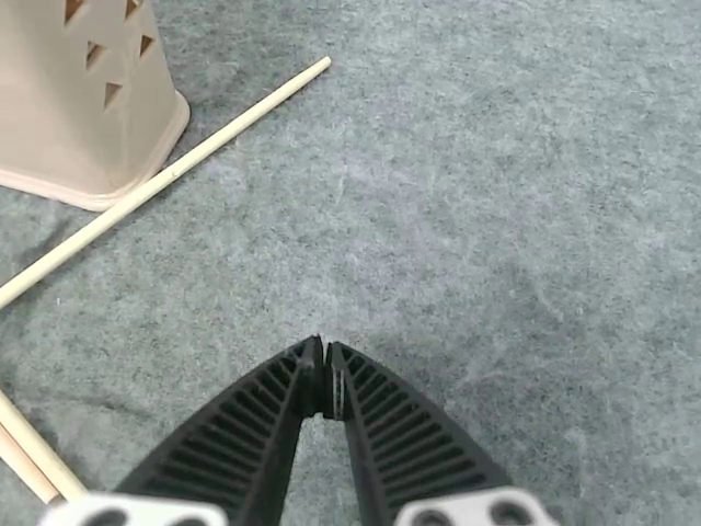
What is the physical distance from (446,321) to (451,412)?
35 mm

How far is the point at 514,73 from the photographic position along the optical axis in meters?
0.267

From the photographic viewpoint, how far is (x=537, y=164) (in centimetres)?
23.4

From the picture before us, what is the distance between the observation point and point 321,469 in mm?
166

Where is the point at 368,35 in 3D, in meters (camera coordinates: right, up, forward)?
(0.004, 0.127, 0.274)

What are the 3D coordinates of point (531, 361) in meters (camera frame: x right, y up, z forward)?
(0.065, -0.037, 0.188)

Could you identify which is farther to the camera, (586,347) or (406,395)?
(586,347)

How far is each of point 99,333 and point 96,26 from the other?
0.107 metres

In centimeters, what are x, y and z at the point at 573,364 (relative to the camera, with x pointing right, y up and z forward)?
(8.1, -3.8, 18.9)

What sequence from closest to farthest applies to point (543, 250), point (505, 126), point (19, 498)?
point (19, 498)
point (543, 250)
point (505, 126)

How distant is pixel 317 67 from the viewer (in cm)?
25.3

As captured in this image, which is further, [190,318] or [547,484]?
[190,318]

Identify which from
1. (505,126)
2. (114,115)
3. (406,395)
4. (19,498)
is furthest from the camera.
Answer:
(505,126)

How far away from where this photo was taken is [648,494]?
16.9 cm

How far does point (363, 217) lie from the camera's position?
214 millimetres

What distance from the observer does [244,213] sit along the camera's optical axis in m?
0.211

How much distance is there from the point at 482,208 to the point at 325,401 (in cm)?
13.0

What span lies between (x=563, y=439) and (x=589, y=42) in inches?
8.94

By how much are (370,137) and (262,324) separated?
105 millimetres

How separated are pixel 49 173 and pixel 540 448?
0.702 feet

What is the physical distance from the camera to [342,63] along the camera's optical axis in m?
0.261

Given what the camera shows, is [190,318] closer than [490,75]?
Yes

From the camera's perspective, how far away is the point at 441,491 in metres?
0.080
